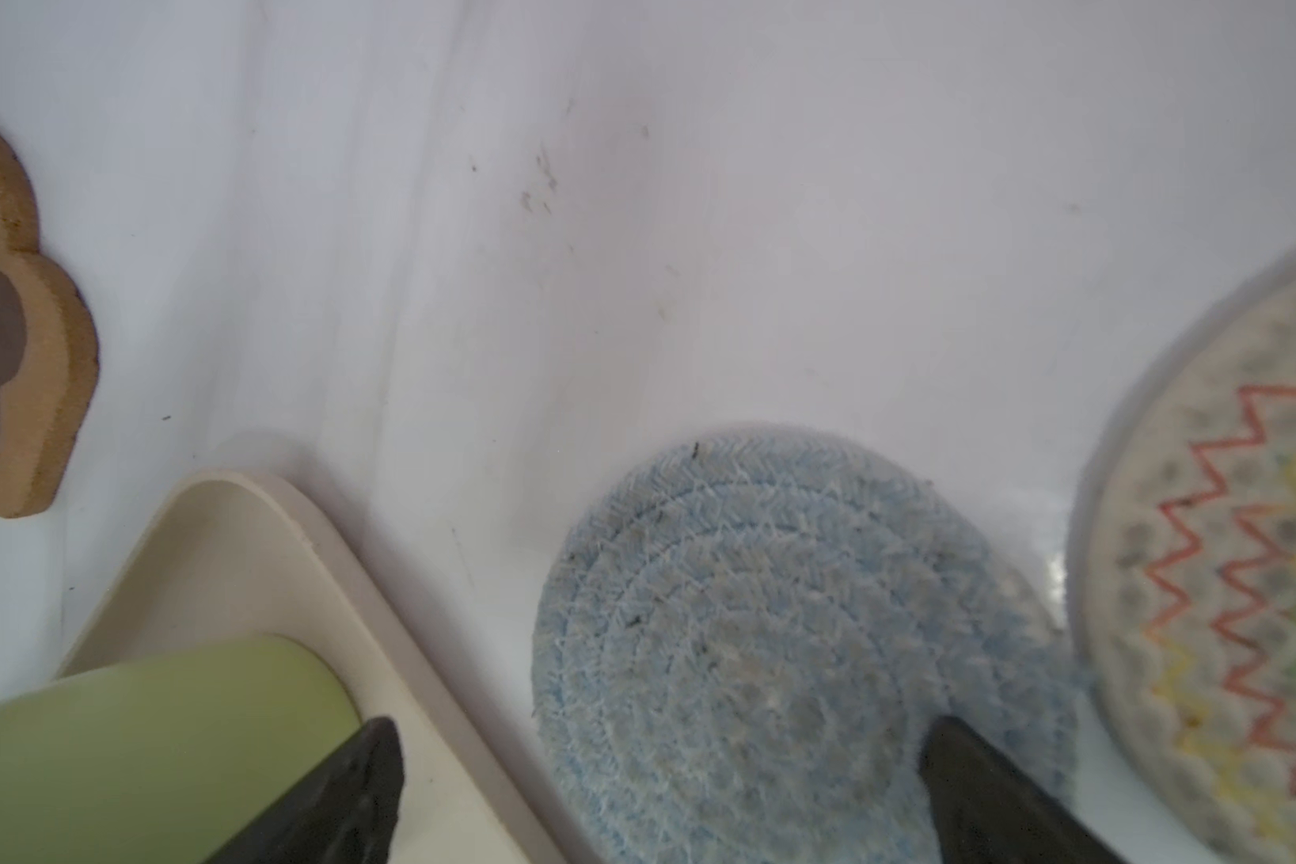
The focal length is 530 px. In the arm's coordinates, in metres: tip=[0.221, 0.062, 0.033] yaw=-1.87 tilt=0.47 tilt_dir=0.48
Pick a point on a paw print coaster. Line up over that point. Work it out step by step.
Paw print coaster: pixel (24, 340)
Where the gripper would land: (683, 684)
Gap right in the picture ≈ -0.214 m
Gap up in the picture ≈ 0.072 m
Picture right, in the arm's axes = (cos(yaw), sin(yaw)) = (cos(-1.87), sin(-1.87)) = (-0.295, -0.956)
Picture up, in the arm's axes = (-sin(yaw), cos(yaw)) = (0.956, -0.295)
Move = gap right × picture right + gap up × picture up = -0.214 × (-0.295, -0.956) + 0.072 × (0.956, -0.295) = (0.132, 0.183) m
New position = tip + move = (0.221, 0.062) + (0.132, 0.183) = (0.353, 0.245) m
Distance to move = √(0.132² + 0.183²) = 0.226 m
Lined up before moving (within 0.02 m)? 0.226 ≥ 0.02, so no
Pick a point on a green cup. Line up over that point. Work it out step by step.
Green cup: pixel (88, 785)
Where the gripper would land: (683, 684)
Gap right in the picture ≈ -0.095 m
Gap up in the picture ≈ -0.006 m
Picture right, in the arm's axes = (cos(yaw), sin(yaw)) = (cos(-1.87), sin(-1.87)) = (-0.295, -0.956)
Picture up, in the arm's axes = (-sin(yaw), cos(yaw)) = (0.956, -0.295)
Move = gap right × picture right + gap up × picture up = -0.095 × (-0.295, -0.956) + (-0.006) × (0.956, -0.295) = (0.022, 0.093) m
New position = tip + move = (0.221, 0.062) + (0.022, 0.093) = (0.243, 0.155) m
Distance to move = √(0.022² + 0.093²) = 0.096 m
Lined up before moving (within 0.02 m)? 0.096 ≥ 0.02, so no
